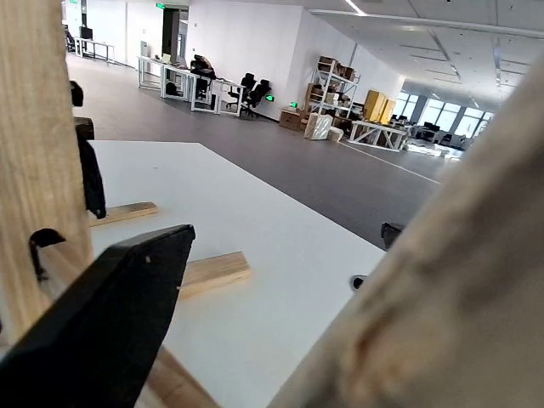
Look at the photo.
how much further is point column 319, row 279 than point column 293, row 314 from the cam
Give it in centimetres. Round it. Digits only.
7
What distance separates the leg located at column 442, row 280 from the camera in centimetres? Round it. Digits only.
5
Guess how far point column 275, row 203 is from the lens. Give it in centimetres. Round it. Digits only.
54
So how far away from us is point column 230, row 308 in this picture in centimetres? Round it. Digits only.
28
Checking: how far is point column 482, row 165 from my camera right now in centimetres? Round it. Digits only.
6
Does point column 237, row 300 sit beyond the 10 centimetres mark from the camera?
Yes.
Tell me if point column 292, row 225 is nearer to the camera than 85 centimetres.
Yes.
